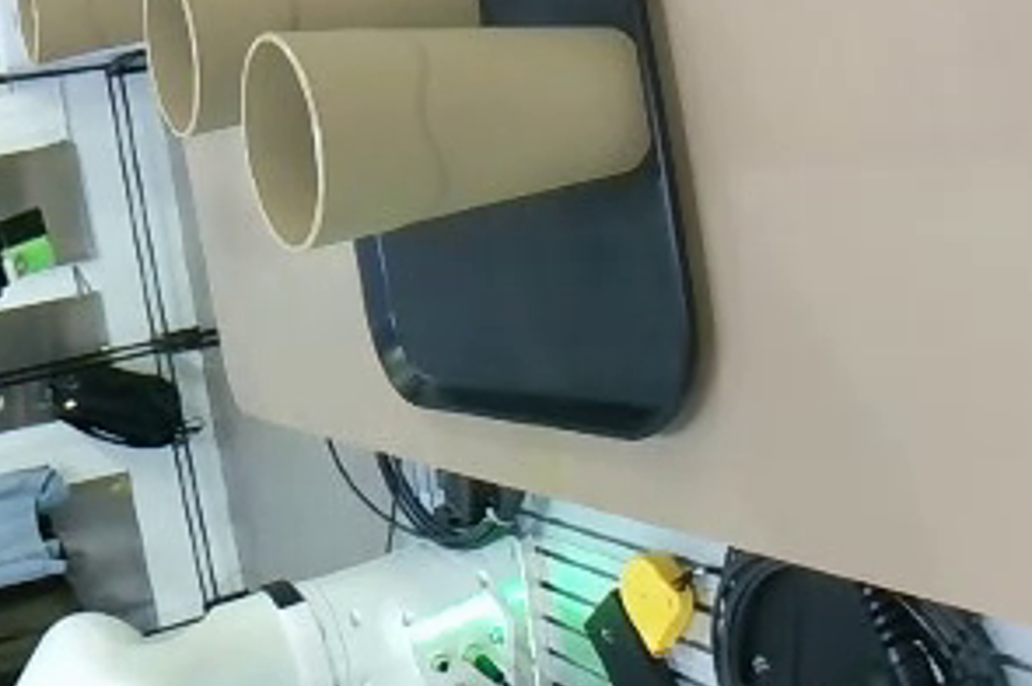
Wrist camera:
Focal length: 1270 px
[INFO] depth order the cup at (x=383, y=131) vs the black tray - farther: black tray
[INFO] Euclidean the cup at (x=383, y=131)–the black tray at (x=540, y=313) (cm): 21
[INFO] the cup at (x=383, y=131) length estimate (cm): 17
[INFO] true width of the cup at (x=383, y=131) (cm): 7
